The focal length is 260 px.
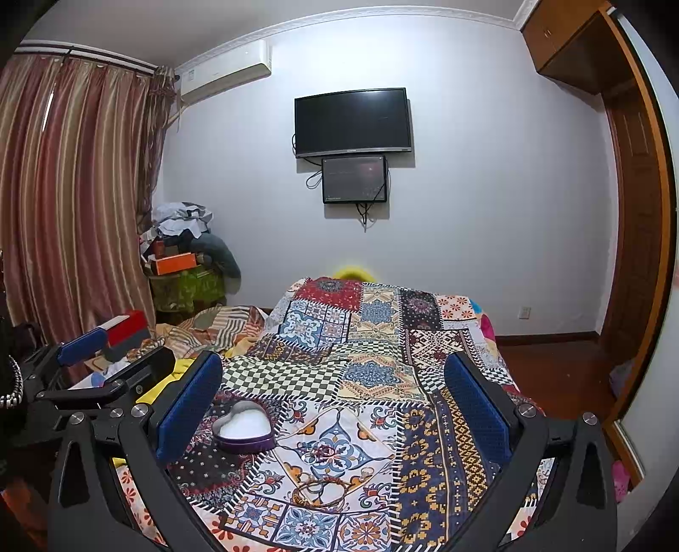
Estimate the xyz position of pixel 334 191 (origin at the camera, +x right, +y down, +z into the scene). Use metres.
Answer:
(0.023, -0.547, 1.551)

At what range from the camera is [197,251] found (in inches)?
64.45

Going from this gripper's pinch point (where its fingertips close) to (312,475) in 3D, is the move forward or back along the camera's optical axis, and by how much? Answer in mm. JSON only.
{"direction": "forward", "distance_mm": 162}

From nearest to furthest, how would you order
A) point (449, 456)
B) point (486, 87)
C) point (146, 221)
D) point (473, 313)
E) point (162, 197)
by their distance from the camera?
point (449, 456) < point (473, 313) < point (486, 87) < point (146, 221) < point (162, 197)

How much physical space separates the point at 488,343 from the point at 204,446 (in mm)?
818

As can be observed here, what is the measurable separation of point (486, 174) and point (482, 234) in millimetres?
389

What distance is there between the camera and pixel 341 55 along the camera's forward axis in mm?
1335

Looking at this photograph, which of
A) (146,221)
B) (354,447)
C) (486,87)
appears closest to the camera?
(354,447)

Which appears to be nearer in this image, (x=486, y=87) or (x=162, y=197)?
(x=486, y=87)

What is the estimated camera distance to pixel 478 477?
0.20 metres

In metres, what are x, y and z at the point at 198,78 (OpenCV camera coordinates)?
(-1.097, -1.677, 1.484)

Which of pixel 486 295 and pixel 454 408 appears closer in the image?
pixel 454 408

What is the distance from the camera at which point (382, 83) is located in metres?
1.34

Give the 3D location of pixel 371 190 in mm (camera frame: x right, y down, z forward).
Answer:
(247, -540, 1488)

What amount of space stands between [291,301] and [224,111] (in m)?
1.75

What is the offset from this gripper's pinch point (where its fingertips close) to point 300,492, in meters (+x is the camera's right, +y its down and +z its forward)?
(-0.040, 0.241, 0.131)

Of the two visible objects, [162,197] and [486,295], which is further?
[162,197]

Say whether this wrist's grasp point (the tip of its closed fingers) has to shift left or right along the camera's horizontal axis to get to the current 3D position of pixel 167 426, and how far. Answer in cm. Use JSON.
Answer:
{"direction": "left", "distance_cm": 5.1}

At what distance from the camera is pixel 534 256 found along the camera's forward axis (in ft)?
4.51

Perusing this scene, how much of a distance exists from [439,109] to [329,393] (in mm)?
1698

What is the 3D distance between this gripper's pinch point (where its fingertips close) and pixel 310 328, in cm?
70.3

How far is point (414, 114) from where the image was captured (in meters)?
1.36

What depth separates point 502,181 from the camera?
132.0 cm

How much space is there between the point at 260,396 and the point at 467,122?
178.5cm

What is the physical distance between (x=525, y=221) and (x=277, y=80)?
1995mm

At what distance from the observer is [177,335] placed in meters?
1.00

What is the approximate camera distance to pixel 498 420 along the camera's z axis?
6.1 cm
